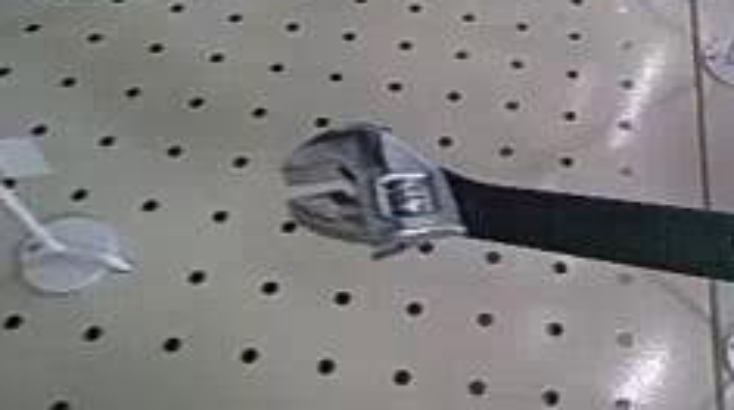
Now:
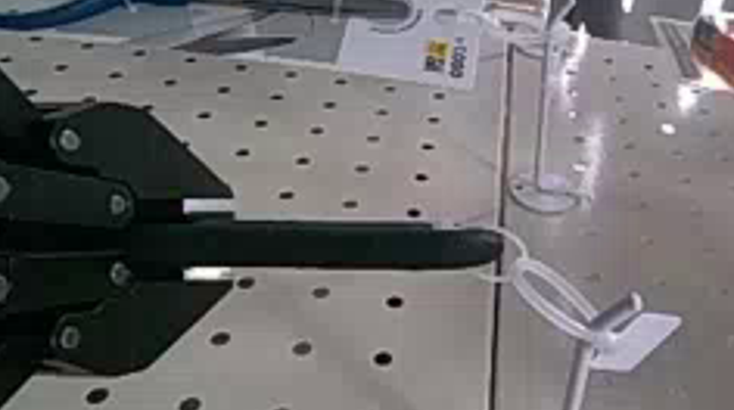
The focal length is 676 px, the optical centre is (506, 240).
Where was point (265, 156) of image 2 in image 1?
[488, 22]
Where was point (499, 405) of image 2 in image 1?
hidden
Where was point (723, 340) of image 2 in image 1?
out of view
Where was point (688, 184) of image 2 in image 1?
out of view
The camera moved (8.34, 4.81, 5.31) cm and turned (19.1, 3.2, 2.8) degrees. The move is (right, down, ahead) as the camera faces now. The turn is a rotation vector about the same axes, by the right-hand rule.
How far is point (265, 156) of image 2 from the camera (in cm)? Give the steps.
In image 1: (488, 22)
Lens distortion: small
Corrected for the turn = (488, 22) rotated by (-19.1, -3.2, -2.8) degrees = (447, 256)
Shift in x = 447 - 265 = 182 px
Pixels from centre = 447 - 506 = -59 px
Depth = (focal length * move right - pixels from centre * move ahead) / shift = (676 * 8.34 - (-59) * 5.31) / 182 = (5637.84 - (-313.29)) / 182 = 5951.13 / 182 = 32.7 cm
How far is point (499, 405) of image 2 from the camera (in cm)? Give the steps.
In image 1: hidden, so can't triangulate
Depth ~ 23.5 cm
